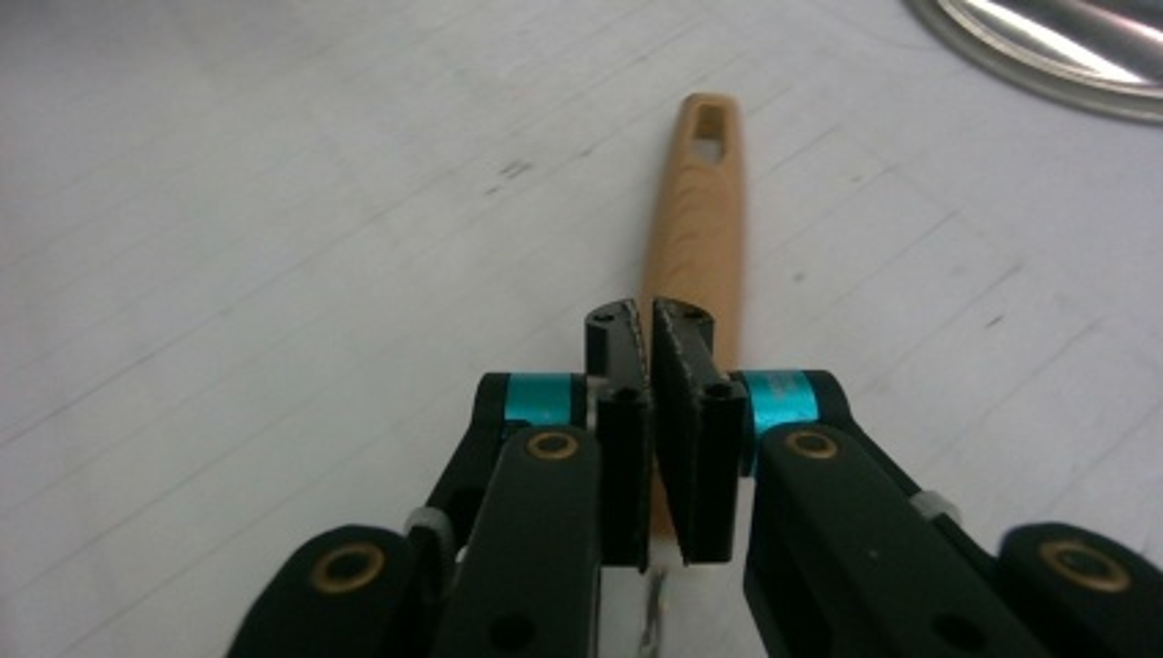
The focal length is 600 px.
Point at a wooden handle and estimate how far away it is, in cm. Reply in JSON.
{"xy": [695, 234], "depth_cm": 14.2}
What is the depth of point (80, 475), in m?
0.148
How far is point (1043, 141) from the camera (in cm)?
16.1
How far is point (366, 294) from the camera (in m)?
0.163
